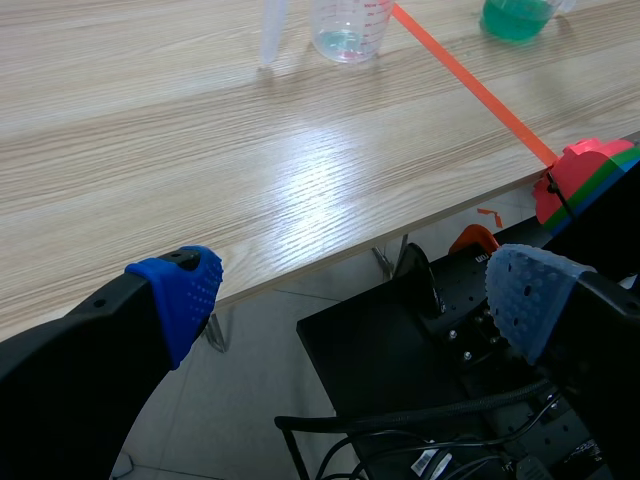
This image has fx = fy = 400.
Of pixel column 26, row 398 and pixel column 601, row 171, pixel column 26, row 398 is higher.
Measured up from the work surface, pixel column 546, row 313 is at 16.4 cm.
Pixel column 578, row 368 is 16.5 cm above the work surface.
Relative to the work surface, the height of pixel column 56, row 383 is 17.3 cm.
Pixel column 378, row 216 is 0.0 cm above the work surface.
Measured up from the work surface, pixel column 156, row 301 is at 15.6 cm.
